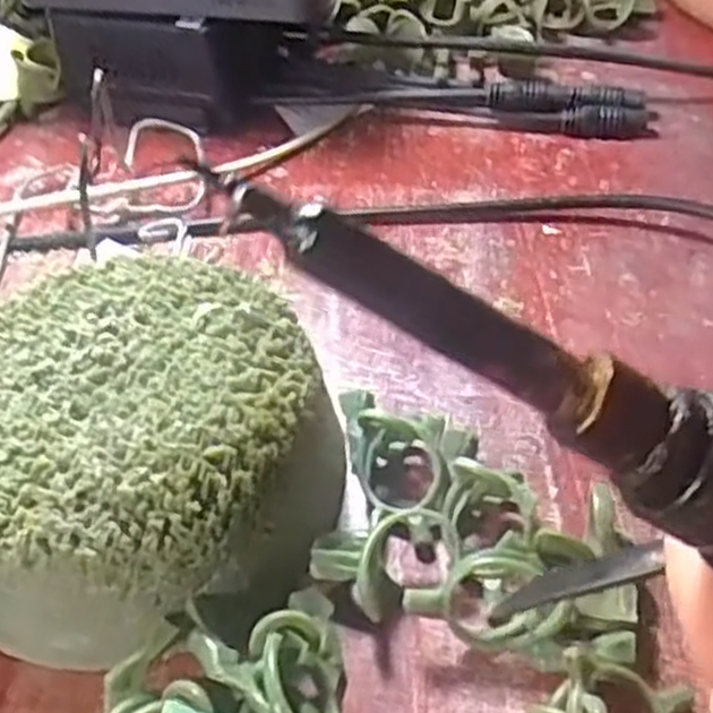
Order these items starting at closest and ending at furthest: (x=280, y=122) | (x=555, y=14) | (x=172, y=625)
(x=172, y=625)
(x=280, y=122)
(x=555, y=14)

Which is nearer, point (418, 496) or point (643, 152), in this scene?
point (418, 496)

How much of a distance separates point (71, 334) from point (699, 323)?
0.19 meters

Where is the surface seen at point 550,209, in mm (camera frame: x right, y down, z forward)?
(72, -55, 330)

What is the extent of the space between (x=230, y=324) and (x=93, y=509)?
60 mm

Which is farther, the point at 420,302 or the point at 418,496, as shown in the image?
the point at 418,496

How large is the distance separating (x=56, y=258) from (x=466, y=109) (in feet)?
0.59

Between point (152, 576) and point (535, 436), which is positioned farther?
point (535, 436)

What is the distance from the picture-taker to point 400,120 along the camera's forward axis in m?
0.39

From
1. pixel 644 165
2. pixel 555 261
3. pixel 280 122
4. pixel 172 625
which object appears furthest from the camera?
pixel 280 122

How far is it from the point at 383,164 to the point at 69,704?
0.24 metres

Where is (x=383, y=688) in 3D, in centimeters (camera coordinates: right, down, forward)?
(0.6, 7.7, 20.9)

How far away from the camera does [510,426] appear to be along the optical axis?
0.861ft

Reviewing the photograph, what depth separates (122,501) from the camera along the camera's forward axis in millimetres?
197

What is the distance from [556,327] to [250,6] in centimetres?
17.3

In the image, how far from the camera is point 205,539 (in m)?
0.20

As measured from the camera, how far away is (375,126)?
385mm

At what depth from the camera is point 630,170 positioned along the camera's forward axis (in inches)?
13.79

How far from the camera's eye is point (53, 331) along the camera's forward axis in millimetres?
233

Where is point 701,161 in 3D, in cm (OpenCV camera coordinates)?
(13.7, -7.8, 35.5)

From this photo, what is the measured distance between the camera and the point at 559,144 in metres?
0.37

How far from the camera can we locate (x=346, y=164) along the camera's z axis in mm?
365

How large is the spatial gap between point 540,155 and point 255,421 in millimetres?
206
